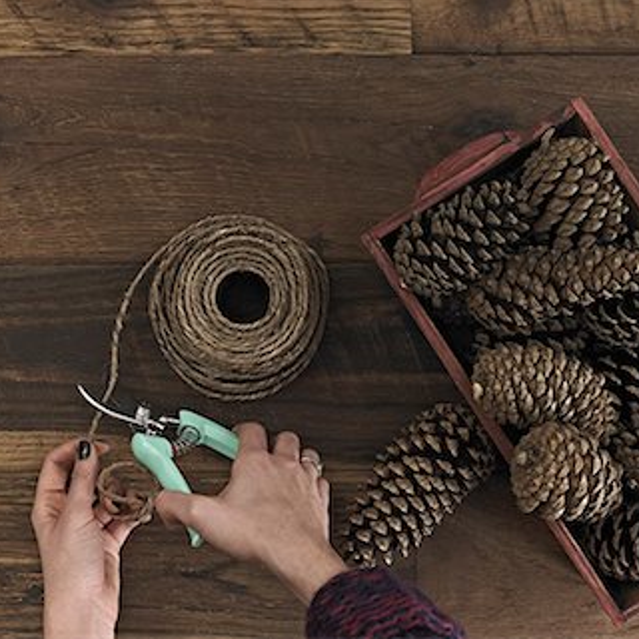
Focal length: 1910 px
The range from the camera to the patterned knit sleeve at (376,610) is 1.41 m.
The distance of the spot at pixel (284,496) from the patterned knit sleeve at (376,610) is about 0.16 m.
The camera sees the pine cone in box at (554,286) at a depth of 1.51 m.
